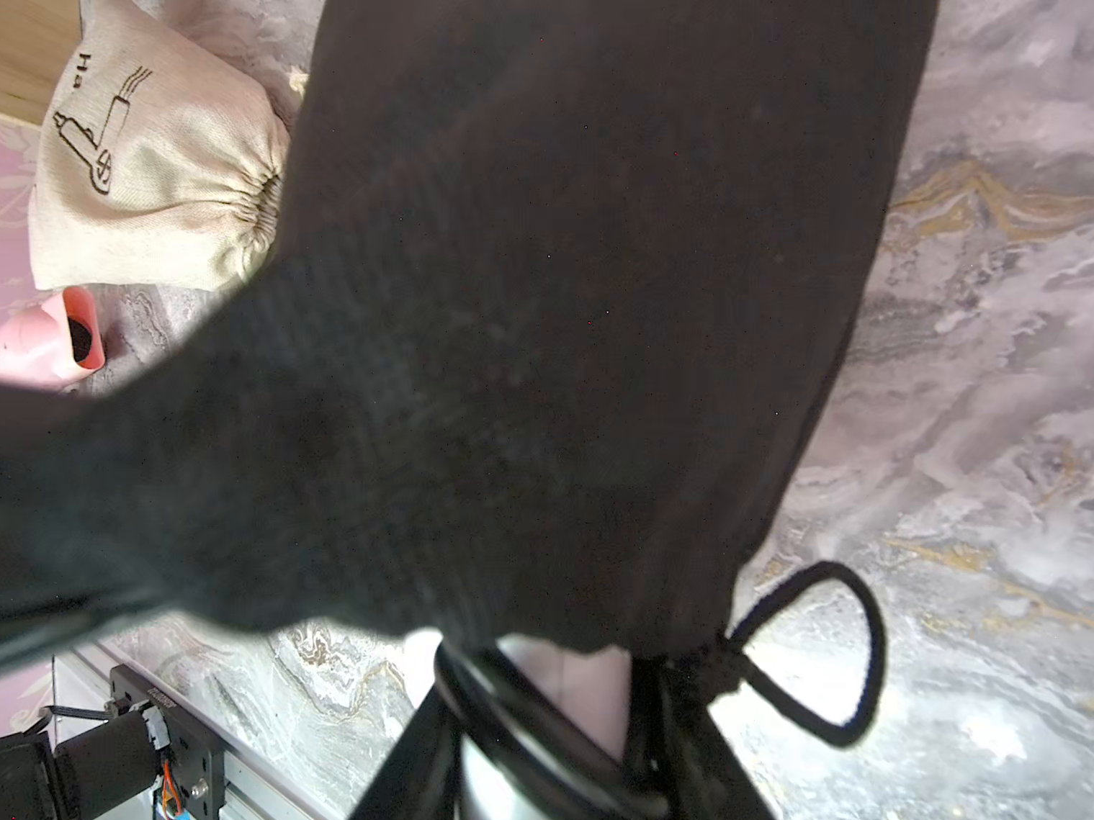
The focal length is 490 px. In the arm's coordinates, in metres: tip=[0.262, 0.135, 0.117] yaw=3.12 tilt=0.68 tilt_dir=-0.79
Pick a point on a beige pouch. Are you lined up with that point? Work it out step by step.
Beige pouch: at (166, 139)
Going straight down, the gripper lands at: (695, 561)
Offset right in the image ≈ -0.265 m
Offset up in the image ≈ 0.188 m
Image right, in the arm's axes = (cos(yaw), sin(yaw)) = (cos(3.12), sin(3.12)) = (-1.000, 0.022)
Image up, in the arm's axes = (-sin(yaw), cos(yaw)) = (-0.022, -1.000)
Move = offset right * image right + offset up * image up = -0.265 * (-1.000, 0.022) + 0.188 * (-0.022, -1.000) = (0.261, -0.194) m
Target = tip + move = (0.262, 0.135) + (0.261, -0.194) = (0.523, -0.059) m
Distance to move = sqrt(0.261^2 + (-0.194)^2) = 0.325 m
Lined up (within 0.02 m)? 0.325 >= 0.02, so no
